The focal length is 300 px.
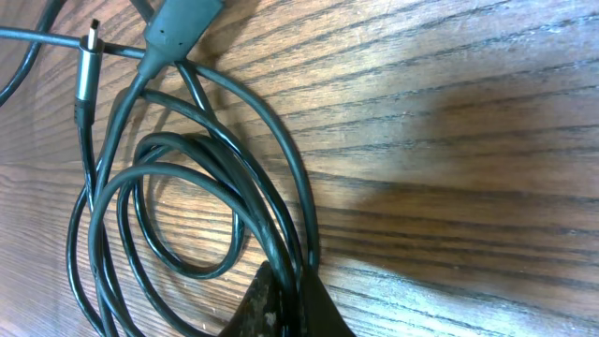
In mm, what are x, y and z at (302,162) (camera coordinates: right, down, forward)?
(2, -2, 106)

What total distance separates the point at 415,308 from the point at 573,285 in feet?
0.13

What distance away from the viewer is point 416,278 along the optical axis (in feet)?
0.31

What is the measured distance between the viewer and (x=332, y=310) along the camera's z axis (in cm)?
6.4

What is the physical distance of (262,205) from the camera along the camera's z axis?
3.45 inches

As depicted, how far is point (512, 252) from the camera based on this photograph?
3.17 inches

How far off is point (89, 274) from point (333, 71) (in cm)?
21.2

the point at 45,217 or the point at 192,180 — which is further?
the point at 45,217

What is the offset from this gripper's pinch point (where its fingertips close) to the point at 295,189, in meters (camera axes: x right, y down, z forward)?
(0.000, -0.027, 0.015)

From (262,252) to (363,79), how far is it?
0.252 ft

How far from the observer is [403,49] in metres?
0.08

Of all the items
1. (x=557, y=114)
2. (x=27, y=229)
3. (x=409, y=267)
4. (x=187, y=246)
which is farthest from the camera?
(x=27, y=229)

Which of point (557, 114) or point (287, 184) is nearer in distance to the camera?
point (557, 114)

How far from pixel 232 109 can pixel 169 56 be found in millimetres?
28

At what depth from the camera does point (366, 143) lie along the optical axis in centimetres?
9.4

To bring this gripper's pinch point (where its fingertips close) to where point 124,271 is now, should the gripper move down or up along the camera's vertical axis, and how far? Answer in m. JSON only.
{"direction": "down", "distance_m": 0.026}

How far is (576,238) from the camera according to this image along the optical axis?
7.3 cm

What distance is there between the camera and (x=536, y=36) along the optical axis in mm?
70

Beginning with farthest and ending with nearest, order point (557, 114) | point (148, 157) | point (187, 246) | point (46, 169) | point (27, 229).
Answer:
1. point (27, 229)
2. point (46, 169)
3. point (187, 246)
4. point (148, 157)
5. point (557, 114)

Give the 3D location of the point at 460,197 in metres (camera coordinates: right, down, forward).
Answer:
(0.045, 0.008, 0.084)

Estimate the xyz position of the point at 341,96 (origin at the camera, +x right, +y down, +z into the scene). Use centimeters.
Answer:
(1.4, -2.2, 9.5)

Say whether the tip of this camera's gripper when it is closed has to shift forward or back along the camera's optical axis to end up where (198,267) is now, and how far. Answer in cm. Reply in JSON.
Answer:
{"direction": "forward", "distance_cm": 4.9}

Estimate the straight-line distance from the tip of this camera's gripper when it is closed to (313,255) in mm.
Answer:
14

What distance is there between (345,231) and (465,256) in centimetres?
3.6

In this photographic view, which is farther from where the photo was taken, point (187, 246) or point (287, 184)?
point (187, 246)

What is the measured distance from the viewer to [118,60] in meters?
0.14

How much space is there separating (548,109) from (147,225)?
162mm
